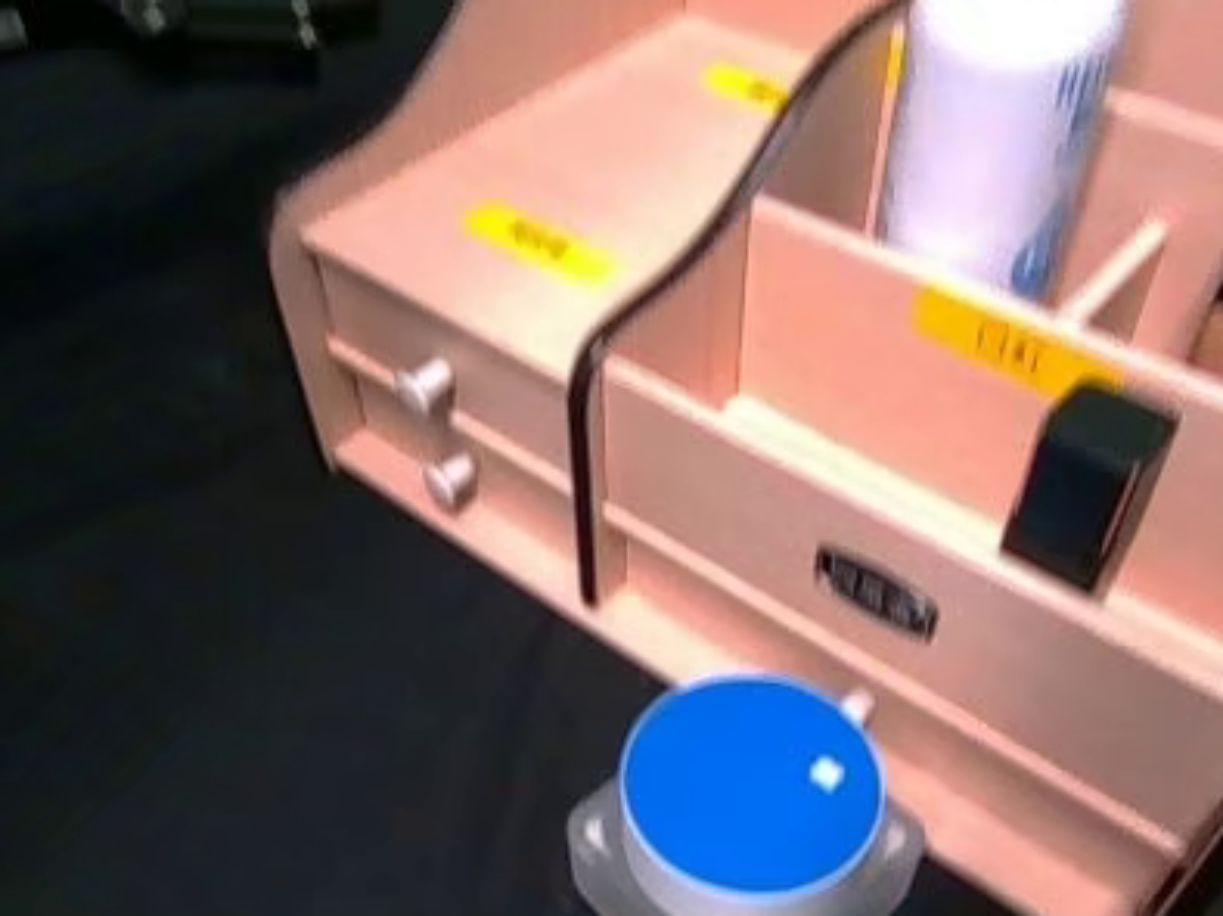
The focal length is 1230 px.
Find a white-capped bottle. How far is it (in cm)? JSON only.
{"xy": [1019, 7], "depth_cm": 23.9}
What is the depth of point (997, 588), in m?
0.24
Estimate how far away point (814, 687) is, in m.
0.31
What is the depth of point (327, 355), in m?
0.37
